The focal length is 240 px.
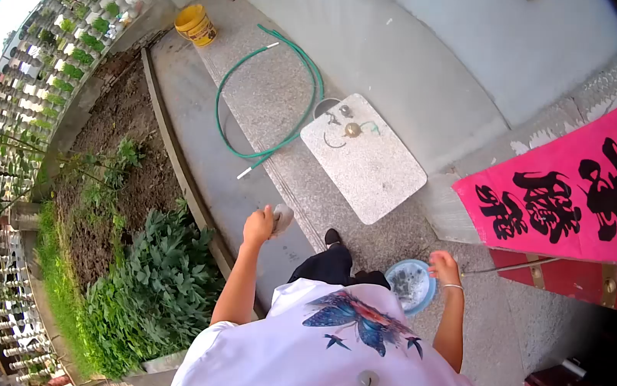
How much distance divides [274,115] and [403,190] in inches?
39.33

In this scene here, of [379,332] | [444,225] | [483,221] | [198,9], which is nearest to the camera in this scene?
[379,332]

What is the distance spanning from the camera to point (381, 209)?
1102 mm

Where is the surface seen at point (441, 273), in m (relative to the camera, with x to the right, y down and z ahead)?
(0.322, 0.192, 0.484)

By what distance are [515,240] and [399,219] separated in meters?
0.845

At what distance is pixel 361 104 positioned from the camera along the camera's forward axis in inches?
45.58

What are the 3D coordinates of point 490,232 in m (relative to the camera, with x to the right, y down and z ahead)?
(0.709, 0.149, 0.711)

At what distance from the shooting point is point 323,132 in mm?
1189

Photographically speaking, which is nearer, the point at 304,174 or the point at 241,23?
the point at 304,174

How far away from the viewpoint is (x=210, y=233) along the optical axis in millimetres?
1570

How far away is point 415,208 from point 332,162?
646 millimetres

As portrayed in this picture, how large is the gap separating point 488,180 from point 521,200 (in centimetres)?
14.7

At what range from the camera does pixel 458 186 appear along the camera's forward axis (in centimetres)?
82.1

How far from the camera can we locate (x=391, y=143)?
1115 millimetres

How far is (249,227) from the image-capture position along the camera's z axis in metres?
0.534

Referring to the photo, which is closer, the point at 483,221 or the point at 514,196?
the point at 514,196

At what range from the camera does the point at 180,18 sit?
1.473 meters

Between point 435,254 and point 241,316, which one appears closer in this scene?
point 241,316

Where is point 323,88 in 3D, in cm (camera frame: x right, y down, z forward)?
(10.8, -73.8, 156.9)

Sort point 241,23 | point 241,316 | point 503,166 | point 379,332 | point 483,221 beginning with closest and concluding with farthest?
1. point 379,332
2. point 241,316
3. point 503,166
4. point 483,221
5. point 241,23

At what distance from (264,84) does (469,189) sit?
1524 millimetres

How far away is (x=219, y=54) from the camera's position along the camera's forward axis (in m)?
1.749

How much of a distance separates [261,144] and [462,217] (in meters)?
1.303
